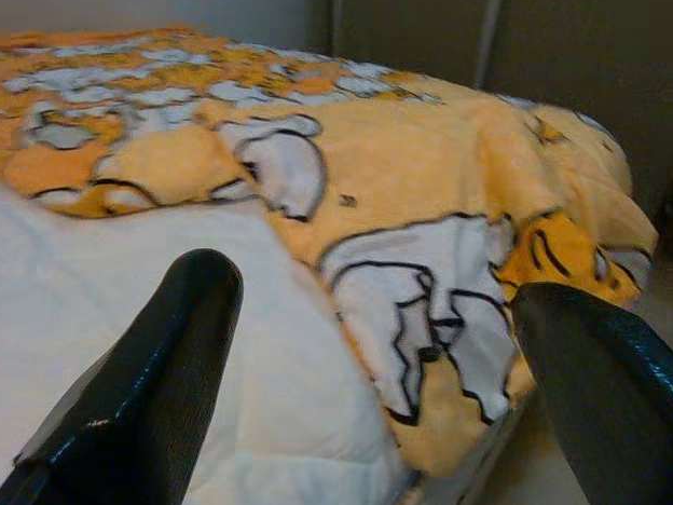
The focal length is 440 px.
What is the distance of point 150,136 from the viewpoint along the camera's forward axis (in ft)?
1.61

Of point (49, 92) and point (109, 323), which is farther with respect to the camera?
point (49, 92)

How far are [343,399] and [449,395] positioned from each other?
81mm

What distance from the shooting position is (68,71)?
2.778ft

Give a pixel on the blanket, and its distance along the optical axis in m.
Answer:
(424, 166), 0.455 m

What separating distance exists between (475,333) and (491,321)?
0.03 meters

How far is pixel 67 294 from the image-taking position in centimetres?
34.6

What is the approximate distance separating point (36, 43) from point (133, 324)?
125.8cm

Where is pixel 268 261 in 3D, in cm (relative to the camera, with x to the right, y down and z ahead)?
(-6.1, 0.8, 39.1)

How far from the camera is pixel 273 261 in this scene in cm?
39.1

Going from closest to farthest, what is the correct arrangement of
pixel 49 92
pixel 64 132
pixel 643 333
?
pixel 643 333 → pixel 64 132 → pixel 49 92

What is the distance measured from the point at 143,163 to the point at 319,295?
0.24 m

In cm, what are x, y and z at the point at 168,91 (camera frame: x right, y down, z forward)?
(-29.3, -28.1, 76.8)

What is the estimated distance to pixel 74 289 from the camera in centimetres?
35.2

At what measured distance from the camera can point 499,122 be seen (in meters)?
0.52

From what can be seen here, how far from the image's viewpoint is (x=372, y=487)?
11.13 inches

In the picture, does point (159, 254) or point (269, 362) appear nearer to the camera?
point (269, 362)

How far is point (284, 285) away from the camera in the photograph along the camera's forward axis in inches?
14.44
